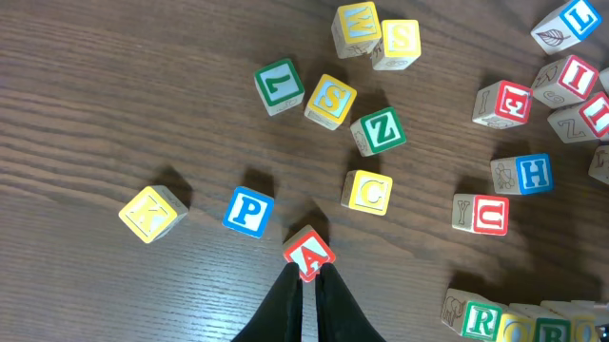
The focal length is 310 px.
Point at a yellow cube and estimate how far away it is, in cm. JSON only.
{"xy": [366, 191], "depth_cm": 23.4}
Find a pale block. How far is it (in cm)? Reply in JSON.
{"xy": [396, 52], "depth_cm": 24.1}
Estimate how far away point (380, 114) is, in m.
0.238
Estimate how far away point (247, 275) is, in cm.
25.2
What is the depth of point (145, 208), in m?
0.217
